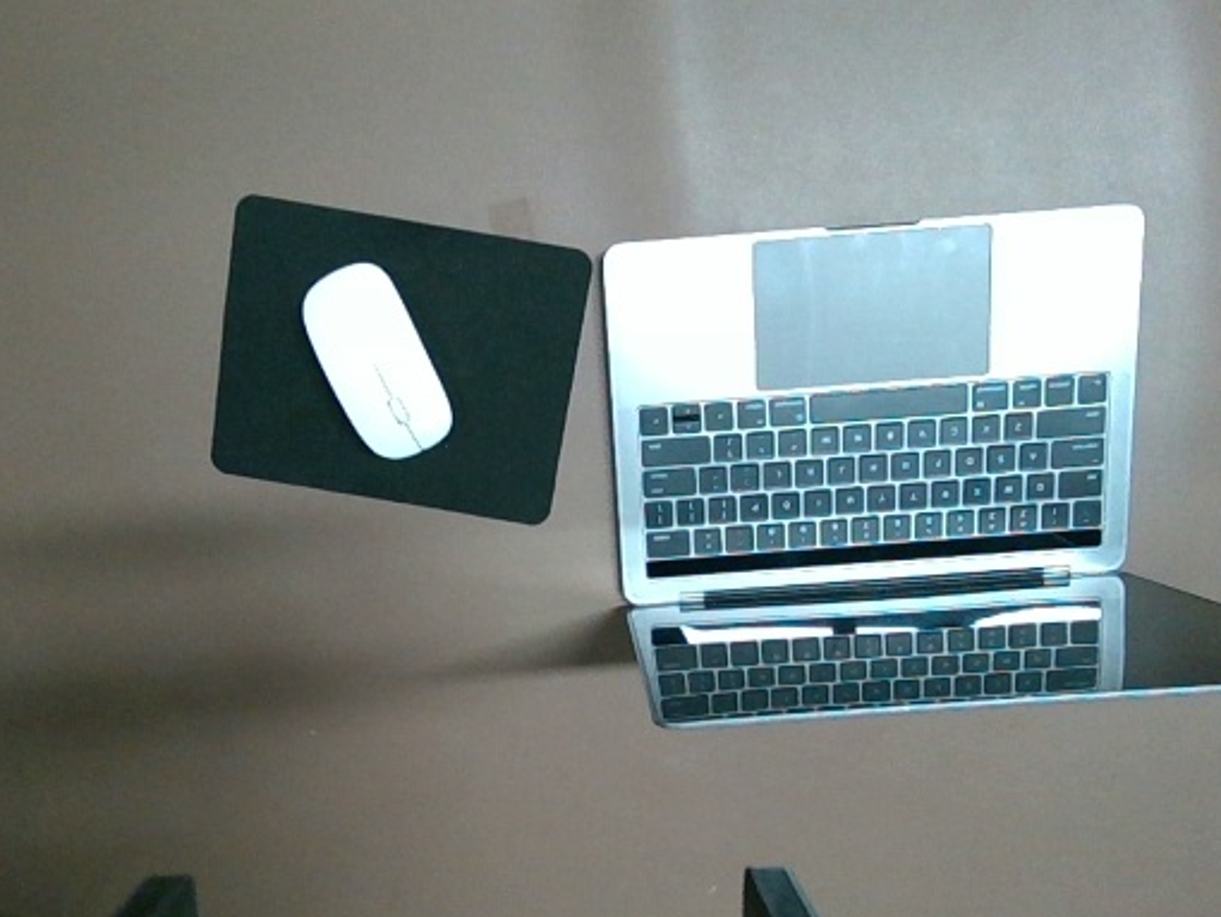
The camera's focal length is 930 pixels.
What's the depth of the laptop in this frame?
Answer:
I'd say 54.0 centimeters.
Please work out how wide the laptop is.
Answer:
Close to 30.3 centimeters.
